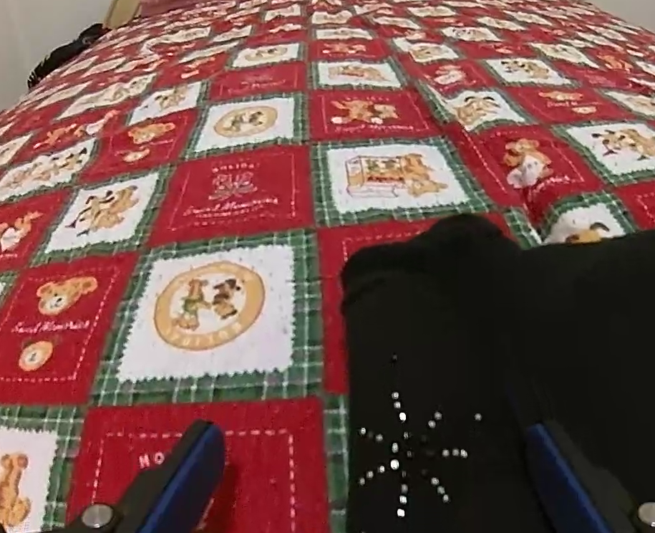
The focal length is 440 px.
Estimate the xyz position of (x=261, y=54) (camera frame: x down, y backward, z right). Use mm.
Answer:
(-244, -461, -80)

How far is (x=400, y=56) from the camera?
0.426 meters

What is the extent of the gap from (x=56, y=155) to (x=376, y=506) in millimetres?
419

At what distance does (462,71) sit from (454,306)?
341 millimetres

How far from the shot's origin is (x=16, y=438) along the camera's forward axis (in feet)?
0.454

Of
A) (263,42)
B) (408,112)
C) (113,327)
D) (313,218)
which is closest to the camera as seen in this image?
(113,327)

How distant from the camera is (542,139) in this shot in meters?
0.258

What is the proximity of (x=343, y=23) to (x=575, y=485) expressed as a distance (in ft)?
2.213

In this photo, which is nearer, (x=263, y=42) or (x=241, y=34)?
(x=263, y=42)

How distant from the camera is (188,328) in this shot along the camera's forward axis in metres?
0.173

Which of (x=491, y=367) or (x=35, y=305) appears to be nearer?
(x=491, y=367)

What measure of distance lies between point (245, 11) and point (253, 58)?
51.7 centimetres

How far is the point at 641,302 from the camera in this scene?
114 mm

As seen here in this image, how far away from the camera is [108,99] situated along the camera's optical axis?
0.461 meters

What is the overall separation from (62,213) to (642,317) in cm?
33.2

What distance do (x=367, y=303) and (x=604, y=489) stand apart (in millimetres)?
91

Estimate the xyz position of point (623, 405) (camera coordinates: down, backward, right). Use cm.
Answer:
(3.7, -9.7, 8.2)

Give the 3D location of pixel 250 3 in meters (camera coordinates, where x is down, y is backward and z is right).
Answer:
(-0.680, -0.979, -0.214)

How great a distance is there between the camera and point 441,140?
0.925 ft

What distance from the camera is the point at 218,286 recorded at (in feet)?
0.624

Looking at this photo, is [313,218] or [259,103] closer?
[313,218]

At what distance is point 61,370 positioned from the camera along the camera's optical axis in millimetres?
162

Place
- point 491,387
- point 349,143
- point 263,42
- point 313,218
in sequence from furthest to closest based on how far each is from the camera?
point 263,42, point 349,143, point 313,218, point 491,387
